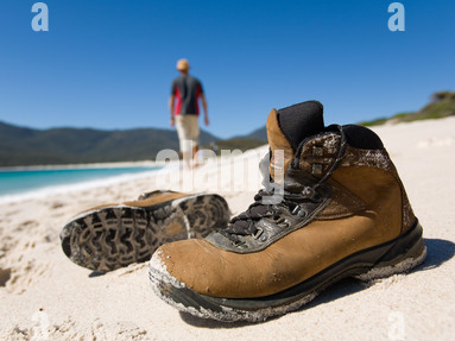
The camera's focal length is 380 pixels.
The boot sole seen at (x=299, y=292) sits 410mm from the camera.
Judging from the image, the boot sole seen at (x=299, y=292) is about 290mm long.
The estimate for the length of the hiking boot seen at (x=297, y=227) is 300mm.
